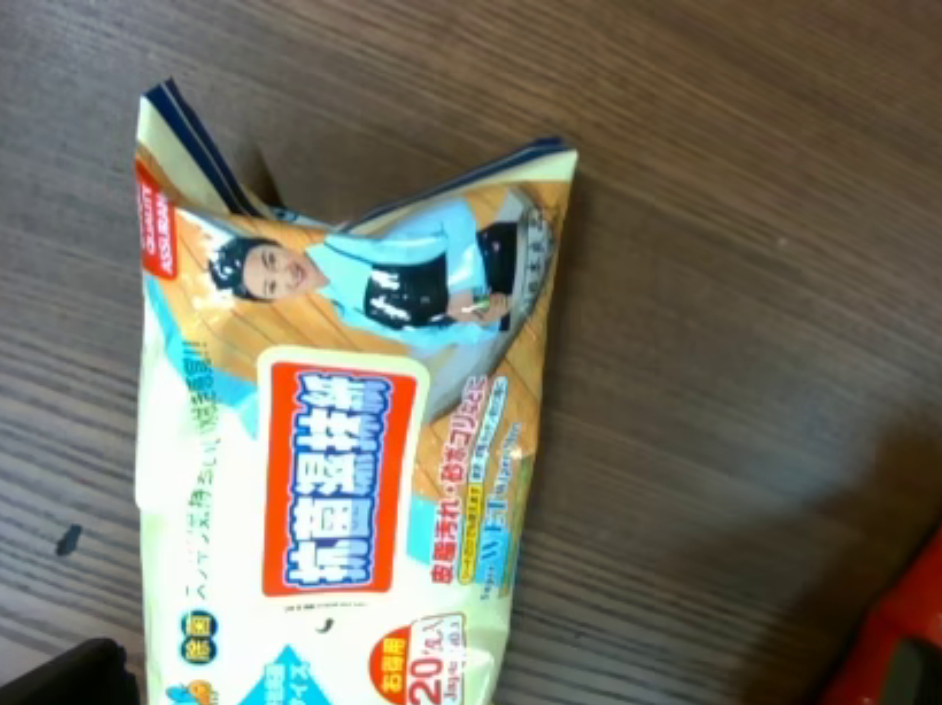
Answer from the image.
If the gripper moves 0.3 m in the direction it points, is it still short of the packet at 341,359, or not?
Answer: nope
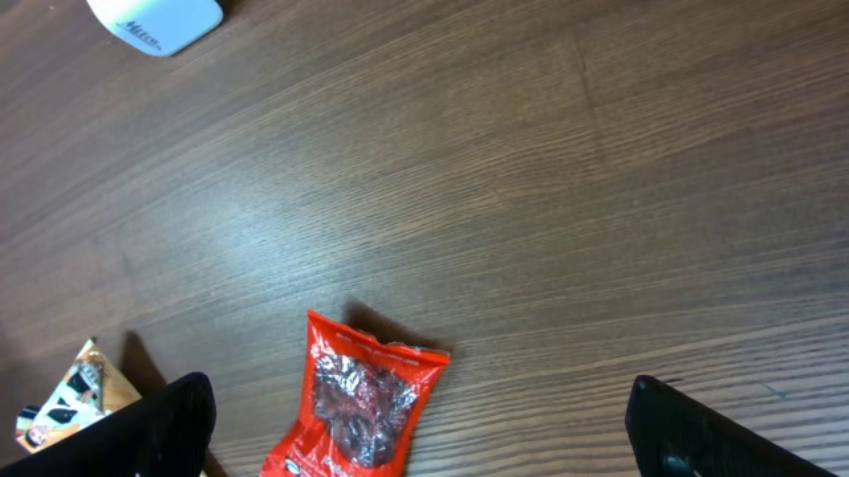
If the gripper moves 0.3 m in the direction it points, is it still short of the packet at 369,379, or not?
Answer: nope
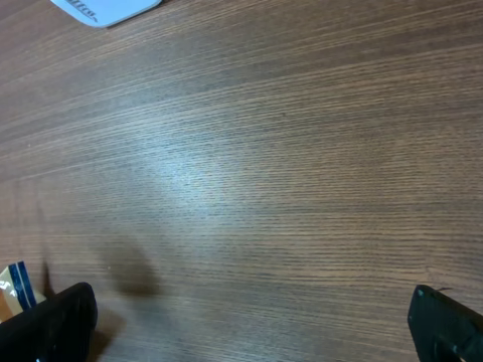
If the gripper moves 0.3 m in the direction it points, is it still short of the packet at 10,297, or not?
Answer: nope
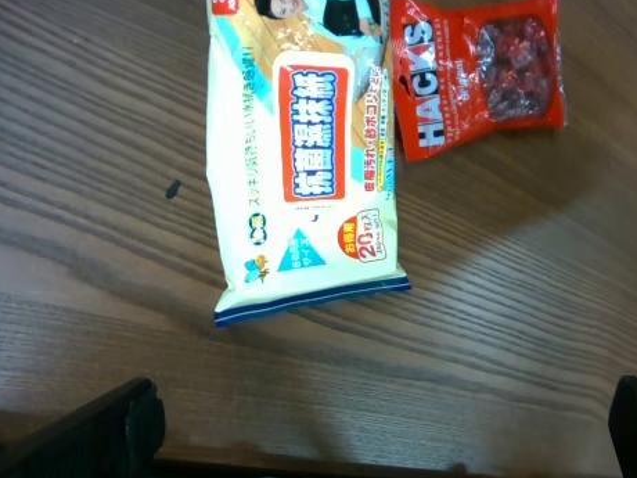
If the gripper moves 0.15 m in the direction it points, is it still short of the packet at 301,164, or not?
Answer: yep
